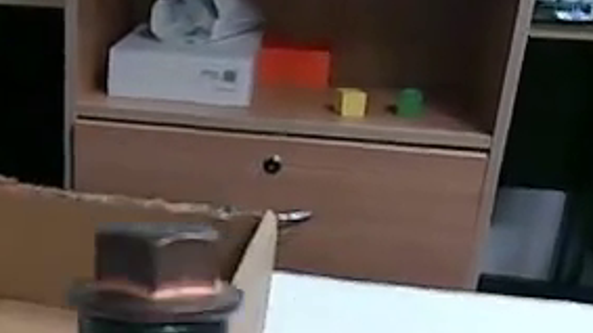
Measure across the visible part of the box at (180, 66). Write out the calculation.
Actual size ≈ 19.5 cm
Endpoints: (110, 63), (254, 71)
Size in the image = √((254 − 110)² + (71 − 63)²) = 144 px
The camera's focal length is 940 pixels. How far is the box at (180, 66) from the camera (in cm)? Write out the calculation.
Depth = focal length × actual size / size in the image = 940 × 19.5 / 144 = 127.3 cm
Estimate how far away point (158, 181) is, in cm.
123.6
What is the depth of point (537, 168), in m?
2.035
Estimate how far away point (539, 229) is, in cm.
218.3
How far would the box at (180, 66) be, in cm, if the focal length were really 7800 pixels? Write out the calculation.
Depth = focal length × actual size / size in the image = 7800 × 19.5 / 144 = 1056.2 cm
